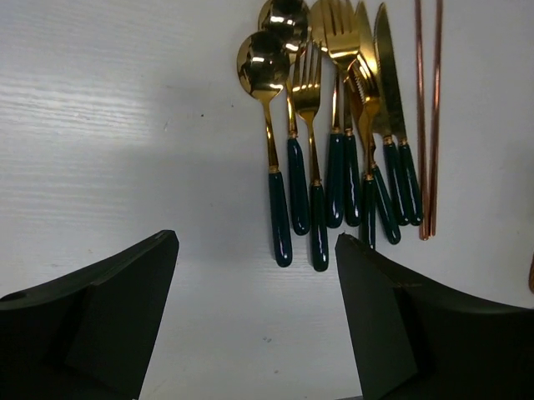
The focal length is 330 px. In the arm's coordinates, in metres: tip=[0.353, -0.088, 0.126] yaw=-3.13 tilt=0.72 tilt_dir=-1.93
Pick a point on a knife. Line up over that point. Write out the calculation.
Knife: pixel (382, 32)
Where the gripper would land: (215, 193)
Error right in the image ≈ 0.136 m
Error up in the image ≈ 0.126 m
Image right, in the arm's axes = (cos(yaw), sin(yaw)) = (cos(-3.13), sin(-3.13)) = (-1.000, -0.012)
Image up, in the arm's axes = (-sin(yaw), cos(yaw)) = (0.012, -1.000)
Move = error right × image right + error up × image up = 0.136 × (-1.000, -0.012) + 0.126 × (0.012, -1.000) = (-0.134, -0.128) m
Target = tip + move = (0.353, -0.088) + (-0.134, -0.128) = (0.219, -0.216) m
Distance to move = √((-0.134)² + (-0.128)²) = 0.185 m
Already lined up (within 0.02 m)? 0.185 ≥ 0.02, so no
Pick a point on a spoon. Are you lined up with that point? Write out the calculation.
Spoon: pixel (262, 56)
Where the gripper would land: (215, 193)
Error right in the image ≈ 0.032 m
Error up in the image ≈ 0.099 m
Image right, in the arm's axes = (cos(yaw), sin(yaw)) = (cos(-3.13), sin(-3.13)) = (-1.000, -0.012)
Image up, in the arm's axes = (-sin(yaw), cos(yaw)) = (0.012, -1.000)
Move = error right × image right + error up × image up = 0.032 × (-1.000, -0.012) + 0.099 × (0.012, -1.000) = (-0.031, -0.099) m
Target = tip + move = (0.353, -0.088) + (-0.031, -0.099) = (0.322, -0.187) m
Distance to move = √((-0.031)² + (-0.099)²) = 0.104 m
Lined up (within 0.02 m)? 0.104 ≥ 0.02, so no
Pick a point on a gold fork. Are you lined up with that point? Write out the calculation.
Gold fork: pixel (306, 82)
Where the gripper would land: (215, 193)
Error right in the image ≈ 0.071 m
Error up in the image ≈ 0.084 m
Image right, in the arm's axes = (cos(yaw), sin(yaw)) = (cos(-3.13), sin(-3.13)) = (-1.000, -0.012)
Image up, in the arm's axes = (-sin(yaw), cos(yaw)) = (0.012, -1.000)
Move = error right × image right + error up × image up = 0.071 × (-1.000, -0.012) + 0.084 × (0.012, -1.000) = (-0.070, -0.085) m
Target = tip + move = (0.353, -0.088) + (-0.070, -0.085) = (0.283, -0.173) m
Distance to move = √((-0.070)² + (-0.085)²) = 0.110 m
Lined up (within 0.02 m)? 0.110 ≥ 0.02, so no
